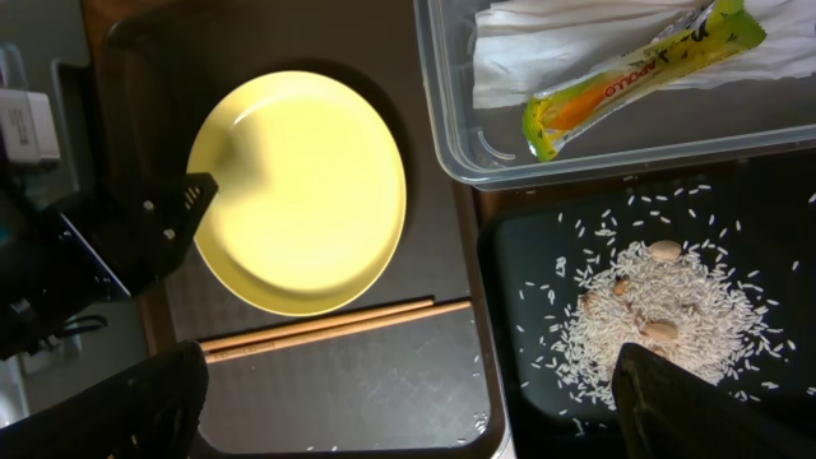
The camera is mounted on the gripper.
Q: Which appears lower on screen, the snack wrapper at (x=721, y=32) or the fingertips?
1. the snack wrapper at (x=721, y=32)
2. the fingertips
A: 2.
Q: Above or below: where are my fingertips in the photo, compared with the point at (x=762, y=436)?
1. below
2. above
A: 2.
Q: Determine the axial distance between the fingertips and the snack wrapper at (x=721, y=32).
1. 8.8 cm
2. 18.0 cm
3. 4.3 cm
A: 2.
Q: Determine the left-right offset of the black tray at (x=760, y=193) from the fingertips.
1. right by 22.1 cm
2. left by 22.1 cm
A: 1.
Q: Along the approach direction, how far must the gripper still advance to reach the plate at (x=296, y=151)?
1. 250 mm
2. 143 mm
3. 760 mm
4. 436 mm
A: 1.
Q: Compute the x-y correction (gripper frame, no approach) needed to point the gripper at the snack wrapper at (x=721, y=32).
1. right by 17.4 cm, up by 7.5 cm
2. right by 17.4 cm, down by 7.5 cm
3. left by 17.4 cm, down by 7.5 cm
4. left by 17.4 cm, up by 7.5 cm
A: 1.
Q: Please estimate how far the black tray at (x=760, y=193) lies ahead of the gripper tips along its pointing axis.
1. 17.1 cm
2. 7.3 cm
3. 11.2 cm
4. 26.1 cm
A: 1.
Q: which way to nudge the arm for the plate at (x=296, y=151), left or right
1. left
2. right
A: 1.
